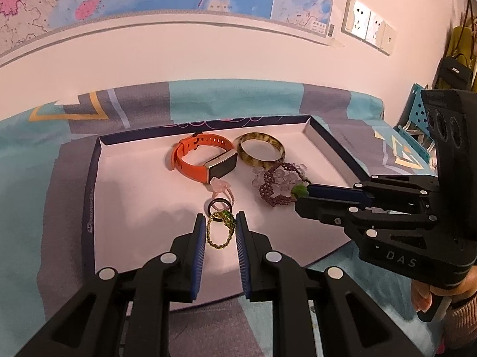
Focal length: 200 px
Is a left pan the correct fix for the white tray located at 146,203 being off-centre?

yes

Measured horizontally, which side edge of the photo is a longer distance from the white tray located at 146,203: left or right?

right

